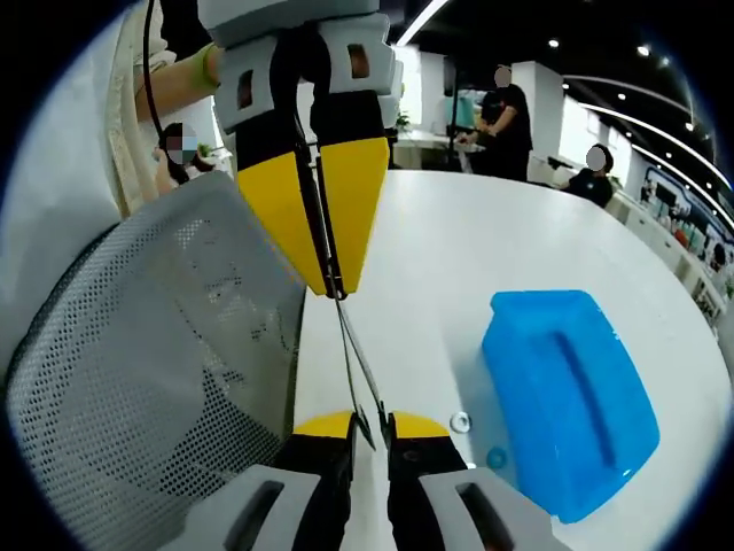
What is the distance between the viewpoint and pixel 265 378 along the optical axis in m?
0.18

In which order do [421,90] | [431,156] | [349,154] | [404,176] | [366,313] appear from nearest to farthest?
[349,154] < [366,313] < [404,176] < [431,156] < [421,90]

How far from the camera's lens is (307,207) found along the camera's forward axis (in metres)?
0.07

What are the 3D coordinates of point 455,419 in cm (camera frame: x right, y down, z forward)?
(6.0, 8.8, 14.7)

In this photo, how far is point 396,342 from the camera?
0.20 metres

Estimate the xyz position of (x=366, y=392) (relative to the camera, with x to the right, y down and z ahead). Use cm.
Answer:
(-0.3, 7.1, 16.7)

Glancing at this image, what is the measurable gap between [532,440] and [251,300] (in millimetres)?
239

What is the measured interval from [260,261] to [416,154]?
9.375ft

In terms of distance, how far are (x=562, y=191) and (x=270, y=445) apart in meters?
2.23

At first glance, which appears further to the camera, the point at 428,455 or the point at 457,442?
the point at 457,442

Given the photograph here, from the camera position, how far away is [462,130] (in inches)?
56.16

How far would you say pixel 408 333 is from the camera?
20.8 centimetres

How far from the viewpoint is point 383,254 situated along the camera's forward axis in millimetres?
305

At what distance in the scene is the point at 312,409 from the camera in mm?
156

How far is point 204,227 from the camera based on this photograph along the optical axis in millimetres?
164

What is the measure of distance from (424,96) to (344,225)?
176.11 inches

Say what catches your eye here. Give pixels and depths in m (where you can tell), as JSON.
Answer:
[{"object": "blue container", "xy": [574, 396]}, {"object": "tweezers", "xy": [342, 323]}, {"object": "white worktop", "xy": [459, 264], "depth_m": 0.287}, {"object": "washer", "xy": [461, 424], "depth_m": 0.144}]

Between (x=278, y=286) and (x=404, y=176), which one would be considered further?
(x=404, y=176)
